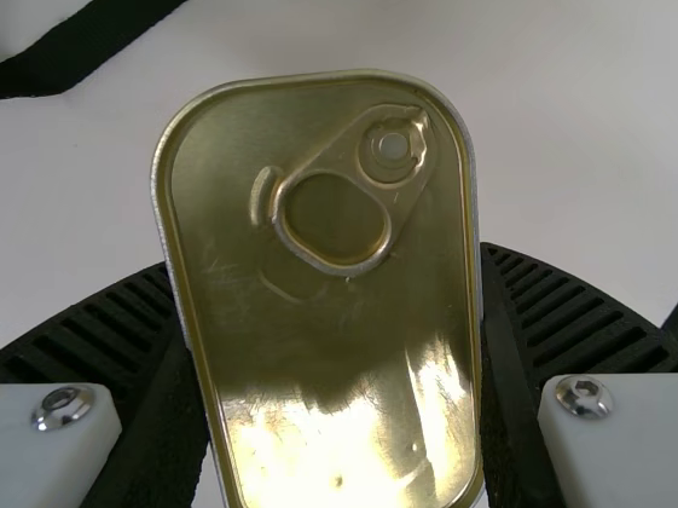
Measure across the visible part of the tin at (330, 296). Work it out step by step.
Physical size ≈ 5.5 cm
Edges: (178, 305), (479, 289)
Size in pixels = √((479 − 178)² + (305 − 289)²) = 301 px
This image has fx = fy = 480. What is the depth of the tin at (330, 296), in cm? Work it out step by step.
Depth = focal length × physical size ÷ size in pixels = 480 × 5.5 ÷ 301 = 8.8 cm
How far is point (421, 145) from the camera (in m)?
0.085
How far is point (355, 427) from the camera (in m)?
0.091
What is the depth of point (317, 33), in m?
0.232
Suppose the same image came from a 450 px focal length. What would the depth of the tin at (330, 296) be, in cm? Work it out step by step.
Depth = focal length × physical size ÷ size in pixels = 450 × 5.5 ÷ 301 = 8.2 cm
